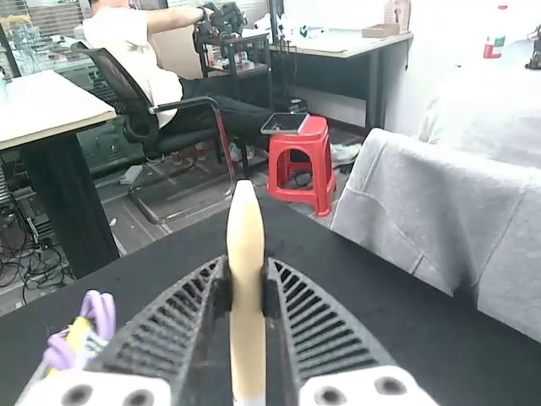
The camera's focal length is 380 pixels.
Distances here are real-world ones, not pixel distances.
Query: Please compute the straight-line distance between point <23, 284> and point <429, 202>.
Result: About 1776 mm, straight-line.
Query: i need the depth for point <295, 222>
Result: Estimated at 659 mm.
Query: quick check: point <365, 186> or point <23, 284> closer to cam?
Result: Point <365, 186> is in front.
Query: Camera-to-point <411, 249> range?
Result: Maybe 525 mm.
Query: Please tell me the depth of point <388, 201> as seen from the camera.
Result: The camera is 530 mm from point <388, 201>.
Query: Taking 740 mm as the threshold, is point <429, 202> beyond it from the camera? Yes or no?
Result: No.
